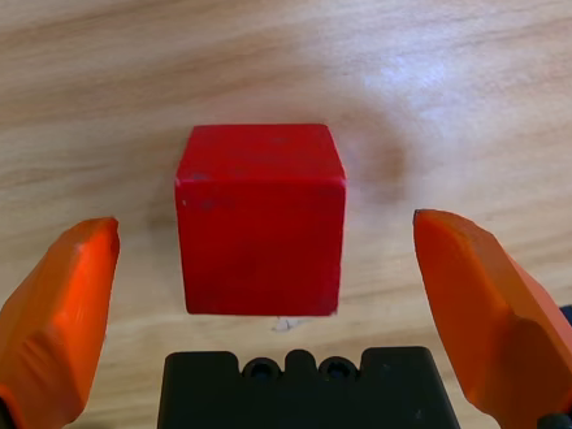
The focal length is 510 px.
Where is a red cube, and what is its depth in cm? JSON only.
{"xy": [261, 216], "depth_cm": 12.1}
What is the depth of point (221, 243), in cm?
12.4
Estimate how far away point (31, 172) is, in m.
0.163
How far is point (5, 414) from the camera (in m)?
0.084
